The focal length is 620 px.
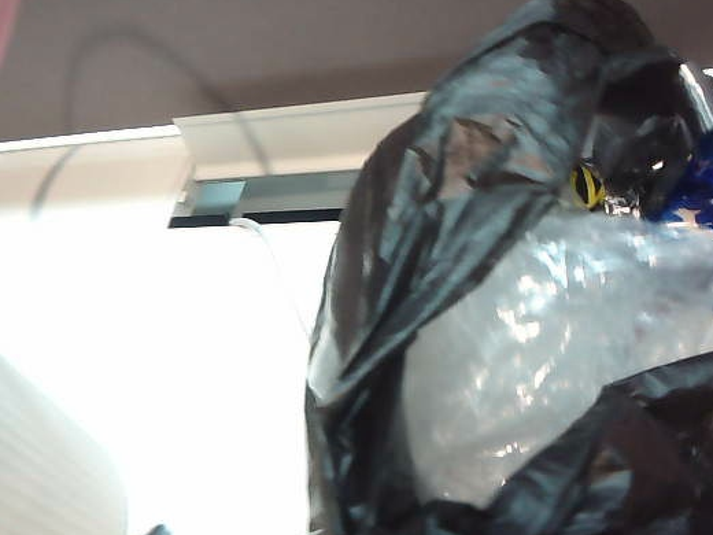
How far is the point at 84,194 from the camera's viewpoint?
0.691 meters

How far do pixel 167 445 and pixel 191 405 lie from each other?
34 millimetres

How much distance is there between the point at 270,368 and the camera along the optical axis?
484 millimetres

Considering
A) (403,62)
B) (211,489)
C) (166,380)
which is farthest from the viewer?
(403,62)

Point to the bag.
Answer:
(528, 439)

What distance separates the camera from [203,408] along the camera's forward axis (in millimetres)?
476

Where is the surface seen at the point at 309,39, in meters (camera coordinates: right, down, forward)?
(-0.043, -0.207, 0.573)

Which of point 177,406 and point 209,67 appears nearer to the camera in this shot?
point 177,406

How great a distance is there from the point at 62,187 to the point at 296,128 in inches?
11.51

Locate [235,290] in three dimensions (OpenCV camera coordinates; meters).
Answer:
(-0.106, 0.020, 0.546)

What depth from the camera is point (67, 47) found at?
624 millimetres

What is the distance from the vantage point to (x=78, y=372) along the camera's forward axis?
529 mm

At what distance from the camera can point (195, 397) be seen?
1.589 feet

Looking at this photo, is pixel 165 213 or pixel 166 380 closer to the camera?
pixel 166 380

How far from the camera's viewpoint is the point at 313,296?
517mm

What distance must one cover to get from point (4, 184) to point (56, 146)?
0.074m

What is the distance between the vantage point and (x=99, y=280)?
59.7 cm

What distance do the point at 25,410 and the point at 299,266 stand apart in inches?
9.85
